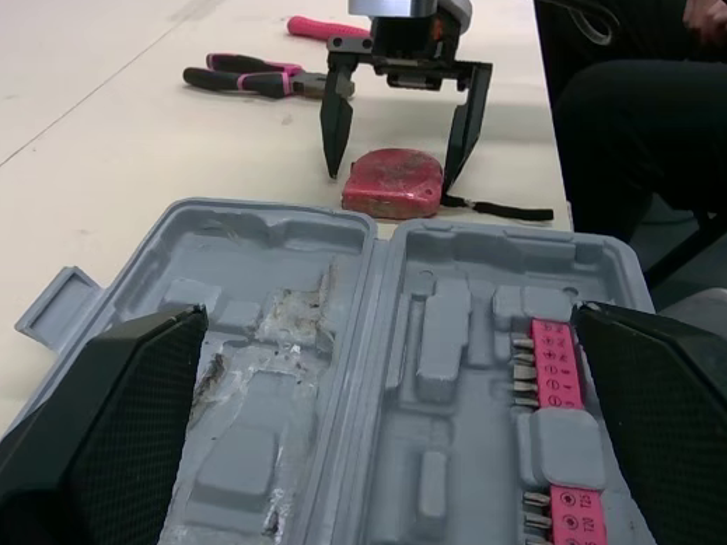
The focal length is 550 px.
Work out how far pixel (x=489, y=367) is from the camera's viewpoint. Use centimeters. 23.3
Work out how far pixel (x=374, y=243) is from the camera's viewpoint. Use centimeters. 28.5
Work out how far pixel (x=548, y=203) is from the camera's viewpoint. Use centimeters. 34.3
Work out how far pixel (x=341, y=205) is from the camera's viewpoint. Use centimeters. 34.3
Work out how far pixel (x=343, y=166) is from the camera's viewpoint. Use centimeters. 37.8
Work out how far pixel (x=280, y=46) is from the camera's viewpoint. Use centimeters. 55.3
